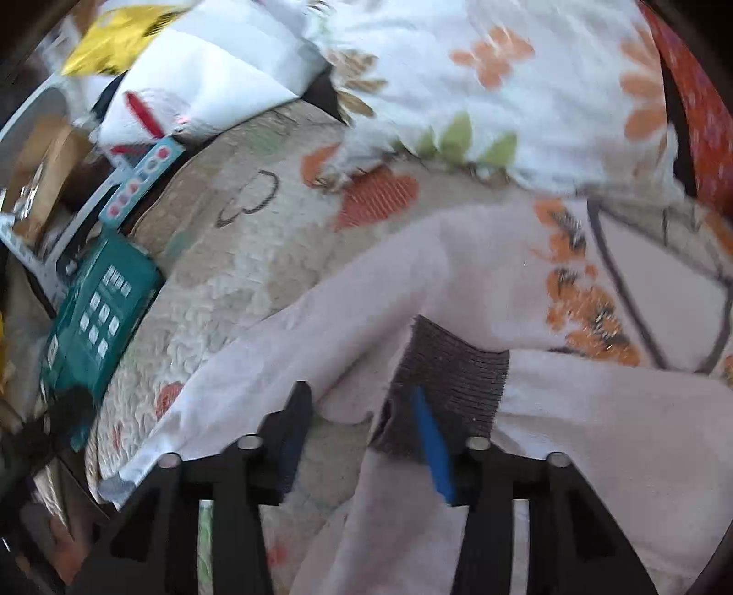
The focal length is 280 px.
camera-to-point column 274, row 100 distance - 0.391 metres.
point column 231, row 221 depth - 0.338 metres.
Euclidean point column 526, row 134–point column 196, row 223 - 0.458 metres.
measured depth of point column 358, row 243 - 0.248 metres.
farther target (point column 399, row 138, point column 556, row 127) - Point column 399, row 138.
camera depth of point column 526, row 134 - 0.189 metres.
point column 196, row 223 distance to camera - 0.379 metres.
distance from point column 358, row 243 to point column 231, row 221 - 0.206 metres.
